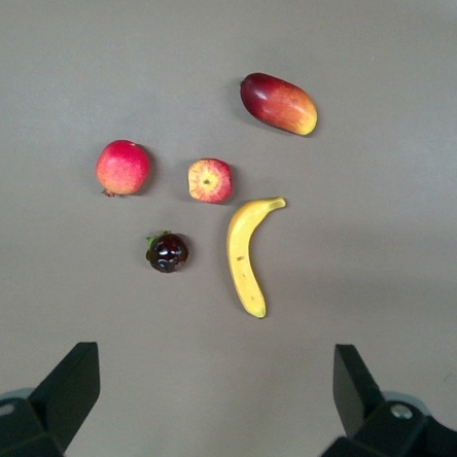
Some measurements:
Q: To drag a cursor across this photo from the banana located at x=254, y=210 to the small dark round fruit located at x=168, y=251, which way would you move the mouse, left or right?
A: left
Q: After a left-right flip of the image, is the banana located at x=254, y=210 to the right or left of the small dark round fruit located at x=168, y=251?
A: left
